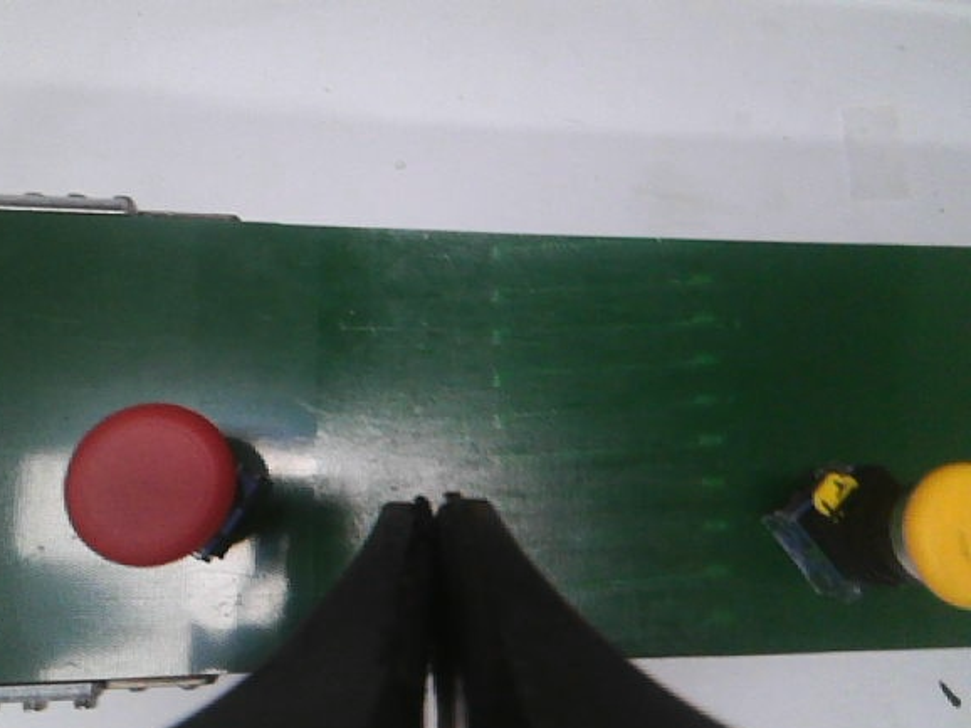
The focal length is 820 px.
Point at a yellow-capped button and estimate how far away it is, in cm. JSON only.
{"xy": [939, 503], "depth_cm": 21.4}
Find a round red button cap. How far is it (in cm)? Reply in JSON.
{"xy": [152, 474], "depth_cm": 20.8}
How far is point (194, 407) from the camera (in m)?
0.268
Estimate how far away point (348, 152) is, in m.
0.361
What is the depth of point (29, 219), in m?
0.270
